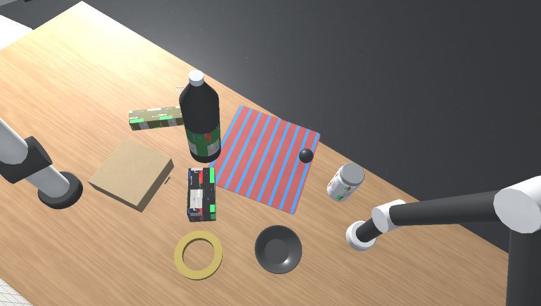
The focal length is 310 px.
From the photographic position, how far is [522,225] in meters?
0.372

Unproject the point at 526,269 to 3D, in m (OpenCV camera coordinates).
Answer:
(0.313, 0.143, 0.384)

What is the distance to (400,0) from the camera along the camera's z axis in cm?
249.0

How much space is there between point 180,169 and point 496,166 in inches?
72.07

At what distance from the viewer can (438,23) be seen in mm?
2411

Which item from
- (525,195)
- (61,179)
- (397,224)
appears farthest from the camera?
(61,179)

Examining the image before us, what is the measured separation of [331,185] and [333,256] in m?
0.184

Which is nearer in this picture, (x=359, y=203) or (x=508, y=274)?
(x=508, y=274)

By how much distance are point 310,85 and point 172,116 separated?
1.222 meters

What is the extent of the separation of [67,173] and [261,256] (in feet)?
1.746

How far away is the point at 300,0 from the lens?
2.348 m

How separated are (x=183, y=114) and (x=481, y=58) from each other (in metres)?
2.405

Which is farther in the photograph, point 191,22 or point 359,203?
point 191,22

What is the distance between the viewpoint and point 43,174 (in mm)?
676

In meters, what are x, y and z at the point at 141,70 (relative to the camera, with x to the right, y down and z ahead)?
(-0.420, -0.268, 1.022)

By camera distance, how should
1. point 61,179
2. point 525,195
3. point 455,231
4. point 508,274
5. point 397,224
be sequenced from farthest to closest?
point 455,231 > point 61,179 > point 397,224 > point 508,274 > point 525,195

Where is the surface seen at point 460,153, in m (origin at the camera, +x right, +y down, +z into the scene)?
(1.115, 0.006, 1.843)

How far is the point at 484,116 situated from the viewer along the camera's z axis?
2005 millimetres

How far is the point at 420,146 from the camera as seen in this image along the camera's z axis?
72.18 inches

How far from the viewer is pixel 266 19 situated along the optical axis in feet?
7.227

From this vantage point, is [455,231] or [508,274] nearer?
[508,274]

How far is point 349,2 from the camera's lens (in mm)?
2402

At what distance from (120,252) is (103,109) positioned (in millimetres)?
430
